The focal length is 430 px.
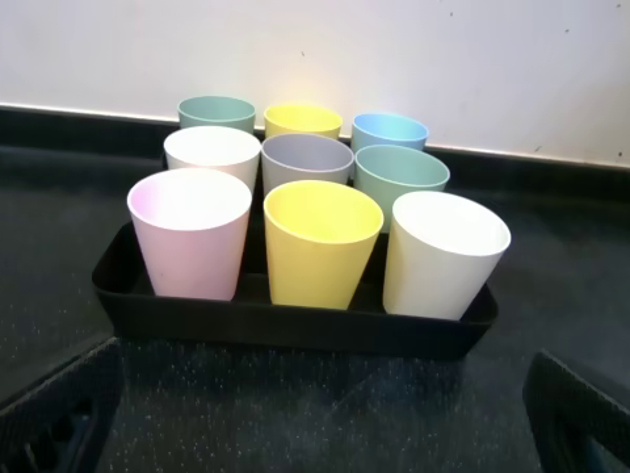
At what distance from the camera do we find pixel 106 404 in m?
0.086

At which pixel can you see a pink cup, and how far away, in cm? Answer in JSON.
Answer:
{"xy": [190, 230], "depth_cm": 23.7}

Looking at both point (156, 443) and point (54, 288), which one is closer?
point (156, 443)

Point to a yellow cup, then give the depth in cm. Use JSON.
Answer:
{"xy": [320, 242], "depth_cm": 24.5}

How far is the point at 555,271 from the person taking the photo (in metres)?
0.410

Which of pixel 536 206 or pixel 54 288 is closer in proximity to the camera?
pixel 54 288

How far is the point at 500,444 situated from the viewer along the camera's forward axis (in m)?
0.248

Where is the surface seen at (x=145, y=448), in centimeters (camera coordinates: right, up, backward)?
(-8.9, -11.1, -21.8)

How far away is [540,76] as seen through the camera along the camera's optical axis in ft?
1.667

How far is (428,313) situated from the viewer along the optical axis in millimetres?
284

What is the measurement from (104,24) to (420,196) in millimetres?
417

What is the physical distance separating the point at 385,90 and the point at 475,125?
0.411 feet

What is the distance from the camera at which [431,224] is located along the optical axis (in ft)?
1.004

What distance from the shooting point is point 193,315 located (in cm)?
26.6

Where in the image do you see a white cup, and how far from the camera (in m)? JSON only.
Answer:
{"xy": [442, 252], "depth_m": 0.253}

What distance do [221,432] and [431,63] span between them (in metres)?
0.450

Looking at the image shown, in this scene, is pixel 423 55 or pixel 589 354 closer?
pixel 589 354

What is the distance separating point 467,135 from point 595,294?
248 millimetres

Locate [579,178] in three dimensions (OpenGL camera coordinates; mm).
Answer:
(337, 74, -547)

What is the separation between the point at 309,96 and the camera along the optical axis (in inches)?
20.39
